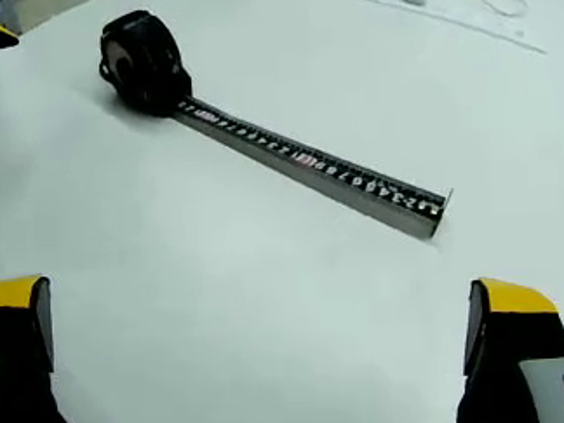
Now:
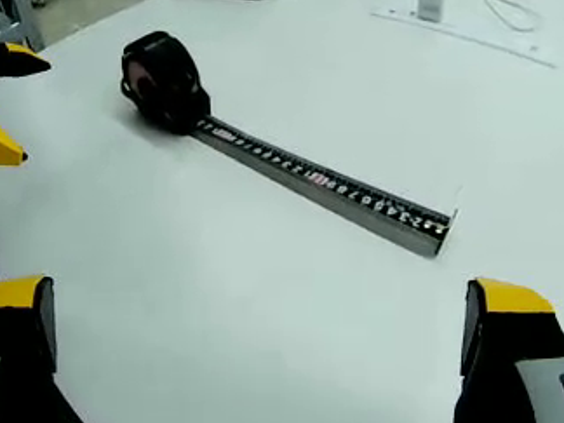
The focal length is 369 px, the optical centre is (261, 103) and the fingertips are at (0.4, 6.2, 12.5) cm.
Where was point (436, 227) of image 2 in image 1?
[431, 208]
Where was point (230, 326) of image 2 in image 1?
[220, 313]
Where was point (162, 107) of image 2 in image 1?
[141, 87]
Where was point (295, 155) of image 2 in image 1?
[281, 136]
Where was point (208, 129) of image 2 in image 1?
[189, 111]
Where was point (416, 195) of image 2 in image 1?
[408, 177]
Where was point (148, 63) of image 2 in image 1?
[127, 43]
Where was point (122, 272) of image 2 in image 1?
[103, 258]
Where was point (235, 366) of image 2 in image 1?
[227, 355]
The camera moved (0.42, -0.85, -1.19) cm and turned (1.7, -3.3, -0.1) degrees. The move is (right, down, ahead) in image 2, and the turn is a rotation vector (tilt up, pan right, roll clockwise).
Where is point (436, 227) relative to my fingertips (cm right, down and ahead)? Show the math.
In image 1: (431, 208)
Lens distortion: too large to triangulate
Depth by eye ≈ 21.0 cm
Right of the camera ≈ 11.3 cm
Down from the camera ≈ 8.1 cm
Offset = (right, down, depth) - fingertips = (11.3, 8.1, 21.0) - (0.4, 6.2, 12.5) = (10.9, 1.9, 8.5) cm
Would the fingertips close on that exact spot? no
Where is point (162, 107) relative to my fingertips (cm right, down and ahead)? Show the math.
In image 1: (141, 87)
Lens distortion: small
Without the rotation = (141, 87) rotated by (-1.7, 3.3, 0.1) degrees = (164, 98)
Shift in y = 98 - 107 = -9 px, too small to triangulate
Depth by eye ≈ 33.2 cm
Right of the camera ≈ -9.1 cm
Down from the camera ≈ 0.3 cm
Offset = (right, down, depth) - fingertips = (-9.1, 0.3, 33.2) - (0.4, 6.2, 12.5) = (-9.5, -5.9, 20.7) cm
Would the fingertips close on that exact spot? no
